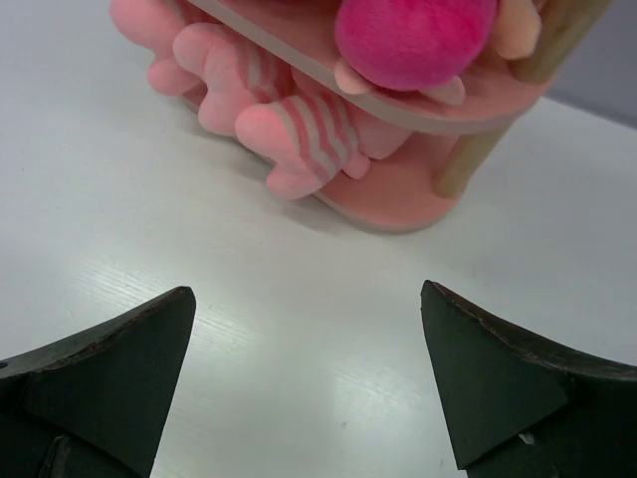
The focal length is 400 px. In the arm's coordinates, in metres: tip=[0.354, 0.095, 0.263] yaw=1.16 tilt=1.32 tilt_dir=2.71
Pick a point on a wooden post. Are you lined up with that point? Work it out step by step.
Wooden post: pixel (567, 19)
Spot straight below the gripper: (306, 373)
Error right in the image ≈ 0.141 m
Error up in the image ≈ 0.151 m
Image right, in the arm's axes = (cos(yaw), sin(yaw)) = (cos(1.16), sin(1.16)) = (0.399, 0.917)
Image up, in the arm's axes = (-sin(yaw), cos(yaw)) = (-0.917, 0.399)
Move = error right · image right + error up · image up = 0.141 · (0.399, 0.917) + 0.151 · (-0.917, 0.399) = (-0.082, 0.190) m
Goal = tip + move = (0.354, 0.095) + (-0.082, 0.190) = (0.272, 0.285) m
Length of the move = √((-0.082)² + 0.190²) = 0.207 m
Lined up (within 0.02 m)? 0.207 ≥ 0.02, so no
